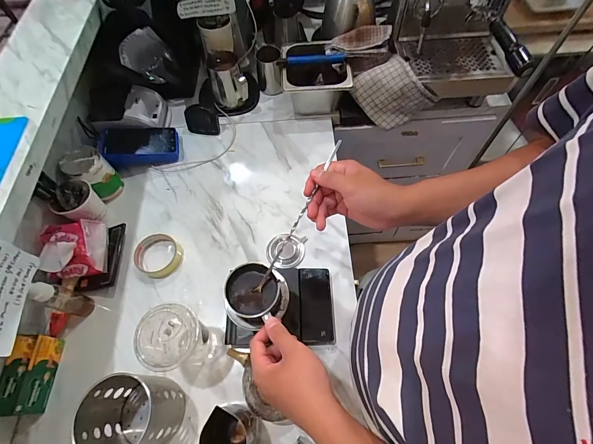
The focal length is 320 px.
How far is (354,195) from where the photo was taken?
0.390 meters

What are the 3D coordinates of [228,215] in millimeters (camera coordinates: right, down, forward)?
(-143, -15, 668)

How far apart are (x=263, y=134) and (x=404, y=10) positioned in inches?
16.41

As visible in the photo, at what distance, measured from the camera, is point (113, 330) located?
0.592 m

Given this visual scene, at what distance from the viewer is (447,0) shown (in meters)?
0.737

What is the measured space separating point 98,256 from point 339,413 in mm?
505

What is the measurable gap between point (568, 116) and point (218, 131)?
0.645m

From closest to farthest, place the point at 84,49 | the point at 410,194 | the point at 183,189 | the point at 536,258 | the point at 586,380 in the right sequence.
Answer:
1. the point at 586,380
2. the point at 536,258
3. the point at 410,194
4. the point at 84,49
5. the point at 183,189

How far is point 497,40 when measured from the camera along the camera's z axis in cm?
76.2

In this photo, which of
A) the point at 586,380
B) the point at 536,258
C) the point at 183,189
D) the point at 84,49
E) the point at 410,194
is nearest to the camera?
the point at 586,380

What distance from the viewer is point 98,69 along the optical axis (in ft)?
2.187

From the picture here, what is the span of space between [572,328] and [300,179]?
1.860ft

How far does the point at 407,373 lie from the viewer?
0.910ft

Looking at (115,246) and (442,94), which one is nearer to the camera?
(115,246)

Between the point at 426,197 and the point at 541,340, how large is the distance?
0.765 ft

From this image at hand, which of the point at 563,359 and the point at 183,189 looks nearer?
the point at 563,359

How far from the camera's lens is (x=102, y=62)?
2.181 ft

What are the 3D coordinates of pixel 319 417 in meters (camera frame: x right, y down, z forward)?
(0.023, 0.194, 0.314)

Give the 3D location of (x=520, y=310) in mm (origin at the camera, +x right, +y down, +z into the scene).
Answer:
(137, 54, 193)

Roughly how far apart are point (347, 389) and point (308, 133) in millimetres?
543

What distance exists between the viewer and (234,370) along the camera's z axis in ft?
1.747

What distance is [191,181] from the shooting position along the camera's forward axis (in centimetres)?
70.7

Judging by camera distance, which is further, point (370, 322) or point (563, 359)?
point (370, 322)
